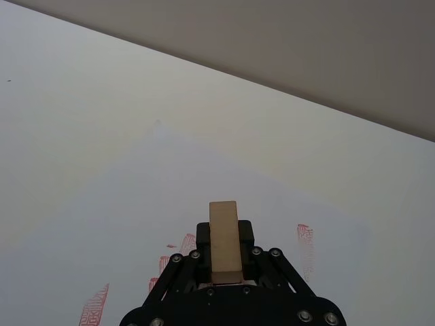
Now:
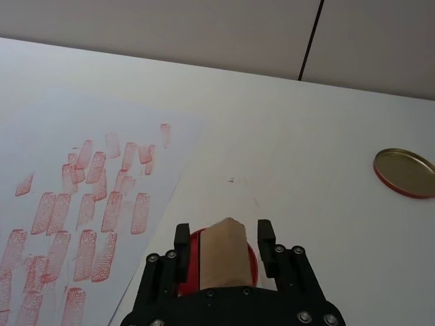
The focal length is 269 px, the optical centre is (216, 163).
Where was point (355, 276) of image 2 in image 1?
out of view
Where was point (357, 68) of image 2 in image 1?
out of view
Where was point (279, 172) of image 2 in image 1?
out of view
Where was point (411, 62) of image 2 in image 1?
out of view
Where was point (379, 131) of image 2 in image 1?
out of view
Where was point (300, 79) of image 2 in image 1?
out of view
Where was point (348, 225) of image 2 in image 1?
out of view
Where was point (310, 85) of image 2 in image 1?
out of view
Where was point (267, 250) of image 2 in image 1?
on the gripper
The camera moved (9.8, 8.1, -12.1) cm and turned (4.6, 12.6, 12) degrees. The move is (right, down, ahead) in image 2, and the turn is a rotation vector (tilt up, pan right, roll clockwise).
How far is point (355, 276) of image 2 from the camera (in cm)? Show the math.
Same point in image 1: out of view, so can't triangulate
Depth by eye ≈ 21.2 cm
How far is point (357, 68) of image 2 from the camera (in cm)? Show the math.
Same point in image 1: out of view, so can't triangulate
Depth by eye ≈ 36.7 cm
